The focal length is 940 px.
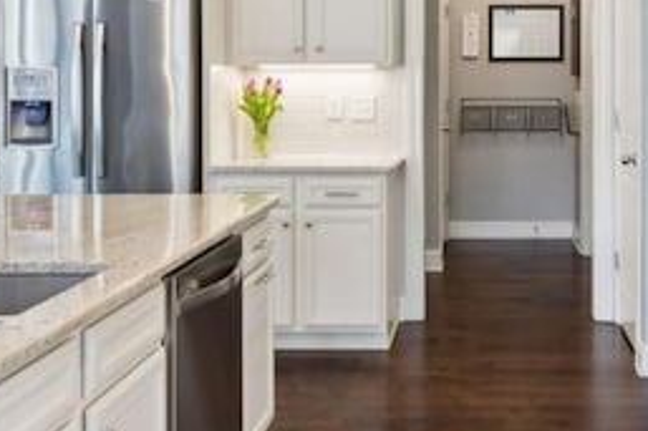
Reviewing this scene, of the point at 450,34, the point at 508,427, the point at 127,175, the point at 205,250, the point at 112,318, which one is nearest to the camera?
the point at 112,318

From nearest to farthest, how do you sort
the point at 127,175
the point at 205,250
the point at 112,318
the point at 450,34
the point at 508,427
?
the point at 112,318, the point at 205,250, the point at 508,427, the point at 127,175, the point at 450,34

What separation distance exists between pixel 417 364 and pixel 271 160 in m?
1.23

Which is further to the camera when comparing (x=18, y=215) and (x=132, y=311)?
(x=18, y=215)

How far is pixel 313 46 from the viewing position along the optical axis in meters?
4.69

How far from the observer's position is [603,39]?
4544mm

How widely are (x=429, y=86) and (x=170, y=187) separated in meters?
2.43

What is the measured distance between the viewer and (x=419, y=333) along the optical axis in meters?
4.81

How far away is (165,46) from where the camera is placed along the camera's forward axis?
14.3 ft

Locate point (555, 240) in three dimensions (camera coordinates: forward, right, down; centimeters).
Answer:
(722, 181, 21)

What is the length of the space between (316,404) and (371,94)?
1768 mm

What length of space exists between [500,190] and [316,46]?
314cm

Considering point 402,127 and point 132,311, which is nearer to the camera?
point 132,311

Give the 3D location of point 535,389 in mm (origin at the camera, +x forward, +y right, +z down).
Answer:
(3886, 873, 713)

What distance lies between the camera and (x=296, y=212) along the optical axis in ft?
14.6

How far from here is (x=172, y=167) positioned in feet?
14.4

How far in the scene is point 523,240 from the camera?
727cm

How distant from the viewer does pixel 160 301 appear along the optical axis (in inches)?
88.8

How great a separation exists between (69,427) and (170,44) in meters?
2.77

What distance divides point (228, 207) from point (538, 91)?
190 inches

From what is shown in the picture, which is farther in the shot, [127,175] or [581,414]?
[127,175]

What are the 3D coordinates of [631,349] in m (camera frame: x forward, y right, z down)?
(4.27, 1.41, 0.62)

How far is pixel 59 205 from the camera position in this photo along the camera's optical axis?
309cm
